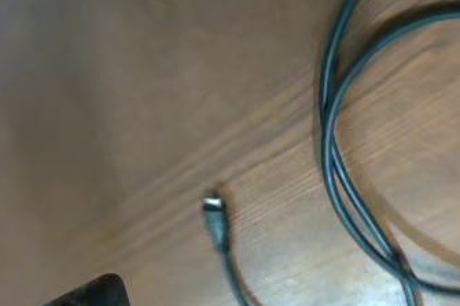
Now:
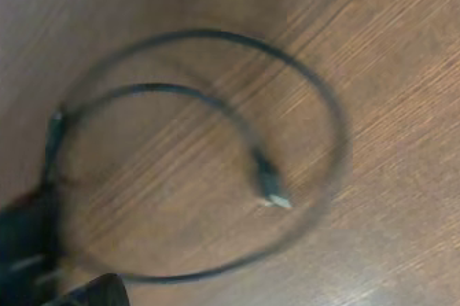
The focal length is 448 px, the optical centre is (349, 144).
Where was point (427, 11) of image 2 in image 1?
out of view
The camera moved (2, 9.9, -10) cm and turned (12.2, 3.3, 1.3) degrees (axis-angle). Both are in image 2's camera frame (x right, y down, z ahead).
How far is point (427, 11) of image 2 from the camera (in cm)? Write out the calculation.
Same point in image 1: out of view, so can't triangulate
Depth ≈ 29.0 cm
